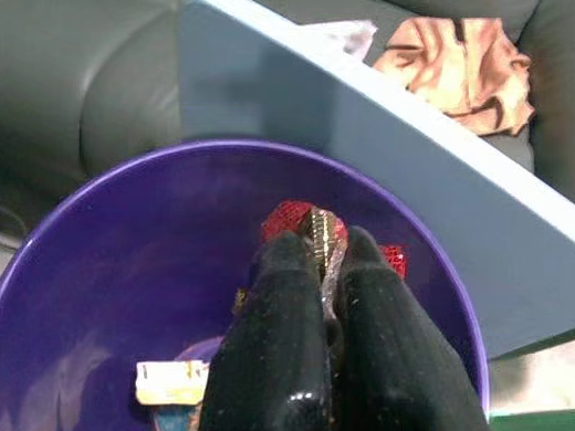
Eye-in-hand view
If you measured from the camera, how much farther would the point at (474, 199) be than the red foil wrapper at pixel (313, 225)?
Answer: 19.3 centimeters.
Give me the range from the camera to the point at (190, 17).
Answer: 33.4 centimeters.
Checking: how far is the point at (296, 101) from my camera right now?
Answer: 32.3 centimeters.
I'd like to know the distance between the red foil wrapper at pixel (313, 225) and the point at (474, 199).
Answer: 22.5 centimeters.
